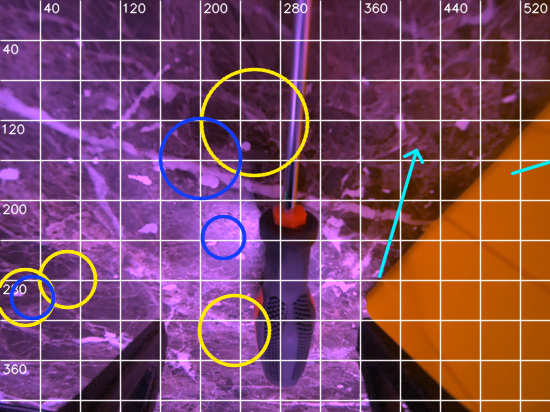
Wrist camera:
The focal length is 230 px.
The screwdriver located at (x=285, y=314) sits 0.103 meters from the camera.
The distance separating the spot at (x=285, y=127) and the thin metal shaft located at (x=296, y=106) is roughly 0.013 meters.
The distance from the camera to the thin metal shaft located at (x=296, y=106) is 0.080 meters.
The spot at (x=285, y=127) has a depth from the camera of 0.092 meters.
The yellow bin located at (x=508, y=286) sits 0.089 meters from the camera.
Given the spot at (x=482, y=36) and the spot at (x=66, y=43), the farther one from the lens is the spot at (x=482, y=36).
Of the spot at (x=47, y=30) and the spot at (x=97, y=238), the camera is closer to the spot at (x=47, y=30).
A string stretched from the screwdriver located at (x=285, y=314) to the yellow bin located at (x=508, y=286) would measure 0.082 meters.
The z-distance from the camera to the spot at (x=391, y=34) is 0.083 meters.
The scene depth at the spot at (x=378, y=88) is 0.091 meters.
